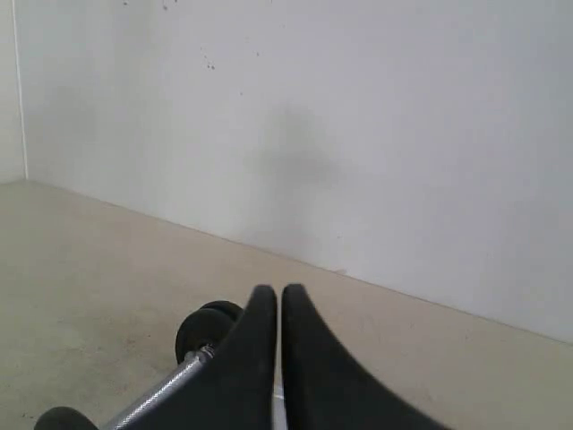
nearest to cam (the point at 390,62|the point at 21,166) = point at 390,62
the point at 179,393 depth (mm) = 69
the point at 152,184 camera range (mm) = 904
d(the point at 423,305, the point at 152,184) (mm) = 564
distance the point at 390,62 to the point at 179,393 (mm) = 618
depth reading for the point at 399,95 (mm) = 630
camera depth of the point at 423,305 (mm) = 691
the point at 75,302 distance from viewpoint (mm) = 611
